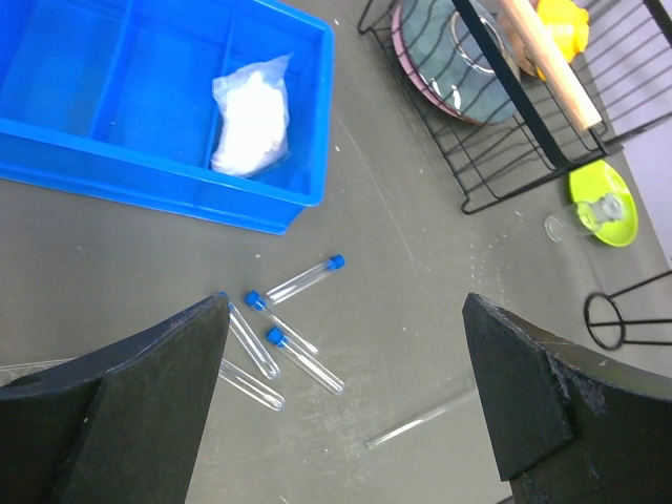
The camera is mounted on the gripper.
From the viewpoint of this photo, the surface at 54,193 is 33 cm away.
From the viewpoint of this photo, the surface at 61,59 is 36 cm away.
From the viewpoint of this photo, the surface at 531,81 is 65 cm away.
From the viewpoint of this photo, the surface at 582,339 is 54 cm away.
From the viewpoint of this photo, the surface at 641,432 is 6 cm away.
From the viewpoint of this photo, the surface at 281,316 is 38 cm away.
